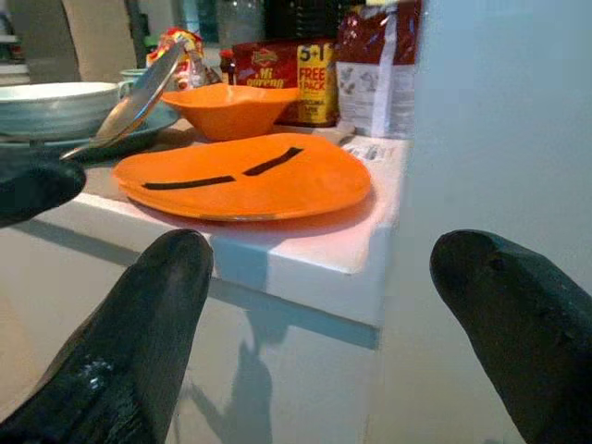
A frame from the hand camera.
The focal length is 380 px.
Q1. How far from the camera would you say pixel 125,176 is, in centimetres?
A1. around 31.8 cm

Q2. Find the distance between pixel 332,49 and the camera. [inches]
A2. around 21.0 in

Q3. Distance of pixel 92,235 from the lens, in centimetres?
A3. around 31.2 cm

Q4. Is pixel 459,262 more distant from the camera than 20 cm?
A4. no

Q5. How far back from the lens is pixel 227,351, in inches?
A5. around 12.7 in

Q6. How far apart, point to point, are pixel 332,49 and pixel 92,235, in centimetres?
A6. around 40.5 cm

